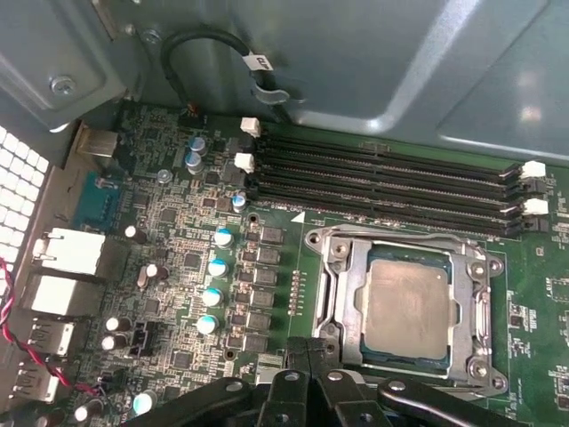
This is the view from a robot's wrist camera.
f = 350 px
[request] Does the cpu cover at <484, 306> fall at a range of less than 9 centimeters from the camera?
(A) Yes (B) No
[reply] B
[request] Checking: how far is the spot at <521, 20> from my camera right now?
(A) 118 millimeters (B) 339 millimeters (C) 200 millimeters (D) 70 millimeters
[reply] A
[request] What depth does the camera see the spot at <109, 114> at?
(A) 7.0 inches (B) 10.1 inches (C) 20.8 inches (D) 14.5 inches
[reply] A
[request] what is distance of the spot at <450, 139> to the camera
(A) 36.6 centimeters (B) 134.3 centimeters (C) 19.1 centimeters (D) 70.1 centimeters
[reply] C
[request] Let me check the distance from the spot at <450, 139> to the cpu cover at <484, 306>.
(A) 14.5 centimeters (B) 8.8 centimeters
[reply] B
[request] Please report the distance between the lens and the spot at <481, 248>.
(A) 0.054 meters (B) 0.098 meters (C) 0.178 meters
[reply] C
